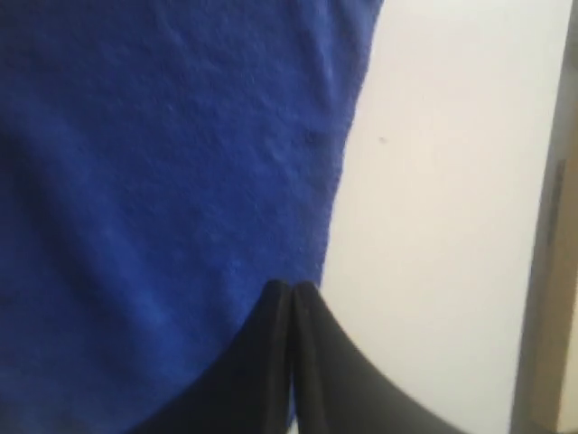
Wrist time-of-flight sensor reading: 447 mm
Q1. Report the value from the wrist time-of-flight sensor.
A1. 447 mm

Q2. Let me know whether the towel at column 163, row 163 is farther from the camera than 20 in. Answer yes or no.
A2. no

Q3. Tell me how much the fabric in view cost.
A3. I can't tell what the fabric cost from a photo.

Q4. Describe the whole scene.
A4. A deep blue, soft-looking cloth fills most of the left side of the view, lying next to a plain off-white surface. A tan or brown strip runs along the right edge, and a dark, pointed shape, likely part of the gripper, rises from the bottom center.

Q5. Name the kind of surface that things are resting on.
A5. A plain, off-white flat surface

